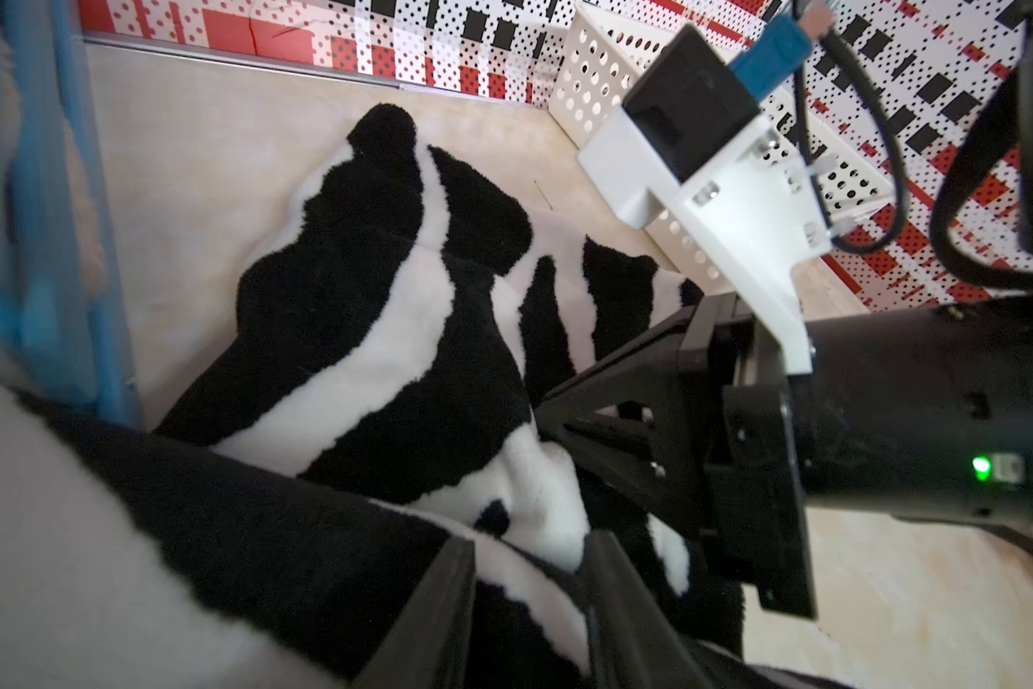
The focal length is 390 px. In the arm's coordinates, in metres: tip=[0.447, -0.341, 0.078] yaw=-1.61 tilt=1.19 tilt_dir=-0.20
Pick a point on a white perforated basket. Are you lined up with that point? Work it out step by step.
White perforated basket: pixel (613, 47)
Going straight down, the gripper lands at: (464, 593)
Offset right in the picture: about 0.063 m
Offset up in the picture: about 0.333 m
Picture right, in the arm's axes = (cos(yaw), sin(yaw)) = (cos(-1.61), sin(-1.61)) = (-0.039, -0.999)
Picture up, in the arm's axes = (-sin(yaw), cos(yaw)) = (0.999, -0.039)
Move = offset right * picture right + offset up * picture up = 0.063 * (-0.039, -0.999) + 0.333 * (0.999, -0.039) = (0.330, -0.076) m
Target = tip + move = (0.447, -0.341) + (0.330, -0.076) = (0.777, -0.417) m
Distance to move = sqrt(0.330^2 + (-0.076)^2) = 0.339 m
Lined up (within 0.02 m)? 0.339 >= 0.02, so no
